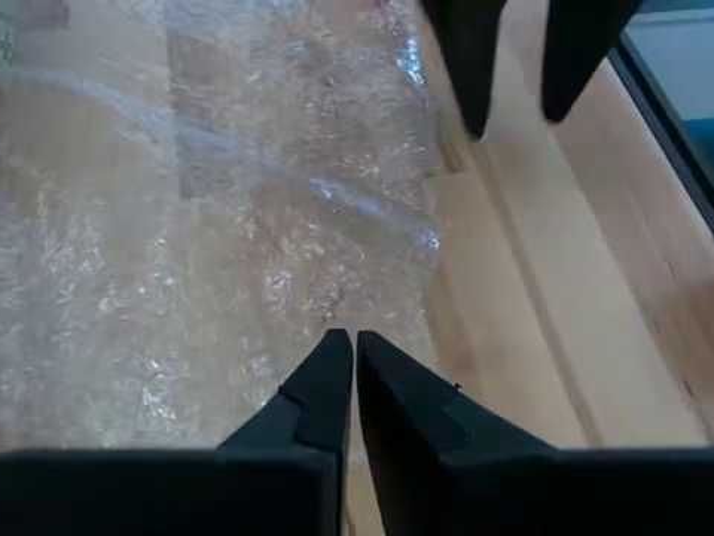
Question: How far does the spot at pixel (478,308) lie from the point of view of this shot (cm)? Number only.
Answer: 19.5

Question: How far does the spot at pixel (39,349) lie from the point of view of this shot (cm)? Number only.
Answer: 16.2

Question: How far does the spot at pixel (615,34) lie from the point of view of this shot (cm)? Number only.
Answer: 20.1

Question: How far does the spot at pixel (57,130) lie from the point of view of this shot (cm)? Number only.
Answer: 20.1

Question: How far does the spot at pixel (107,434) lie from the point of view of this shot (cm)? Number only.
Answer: 15.4

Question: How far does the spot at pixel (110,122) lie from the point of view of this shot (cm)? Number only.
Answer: 20.7

